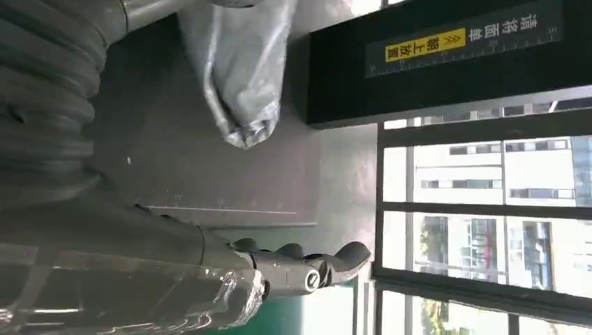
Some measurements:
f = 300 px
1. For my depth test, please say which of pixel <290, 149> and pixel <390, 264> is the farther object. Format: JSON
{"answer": "pixel <390, 264>"}
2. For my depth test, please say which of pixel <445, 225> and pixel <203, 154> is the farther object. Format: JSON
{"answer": "pixel <445, 225>"}
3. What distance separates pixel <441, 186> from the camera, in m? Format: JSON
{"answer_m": 2.32}
